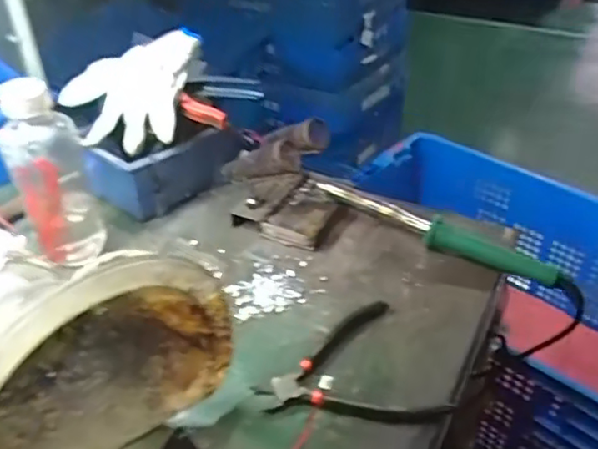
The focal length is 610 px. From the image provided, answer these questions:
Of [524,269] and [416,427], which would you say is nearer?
[416,427]

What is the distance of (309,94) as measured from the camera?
184.6 centimetres

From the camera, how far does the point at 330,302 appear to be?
0.581 meters

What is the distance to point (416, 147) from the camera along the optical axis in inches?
47.56

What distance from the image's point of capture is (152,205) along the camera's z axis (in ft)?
2.269

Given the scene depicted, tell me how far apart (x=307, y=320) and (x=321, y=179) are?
19.5 cm

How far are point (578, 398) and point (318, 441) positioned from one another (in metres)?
0.425

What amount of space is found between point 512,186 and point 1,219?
0.857 metres

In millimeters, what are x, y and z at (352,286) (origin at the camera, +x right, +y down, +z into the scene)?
(52, 61, 598)

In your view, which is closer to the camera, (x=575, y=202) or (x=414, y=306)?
(x=414, y=306)

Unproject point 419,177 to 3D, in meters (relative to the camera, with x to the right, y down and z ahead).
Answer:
(0.231, -0.090, 1.196)

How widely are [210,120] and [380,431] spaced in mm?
359

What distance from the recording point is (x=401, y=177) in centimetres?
118.4

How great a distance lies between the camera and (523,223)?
1.151 meters

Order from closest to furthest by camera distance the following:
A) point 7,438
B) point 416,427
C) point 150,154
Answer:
point 7,438
point 416,427
point 150,154

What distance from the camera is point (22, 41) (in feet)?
3.029

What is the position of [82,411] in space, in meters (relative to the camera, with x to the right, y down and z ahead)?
(-0.166, 0.143, 0.462)

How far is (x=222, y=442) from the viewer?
45.4cm

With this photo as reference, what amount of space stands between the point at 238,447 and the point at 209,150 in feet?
1.219

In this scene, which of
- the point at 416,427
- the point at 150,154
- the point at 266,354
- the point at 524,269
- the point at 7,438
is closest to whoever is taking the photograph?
the point at 7,438

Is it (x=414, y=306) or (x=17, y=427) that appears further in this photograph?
(x=414, y=306)

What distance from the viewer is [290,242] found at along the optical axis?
0.648 m
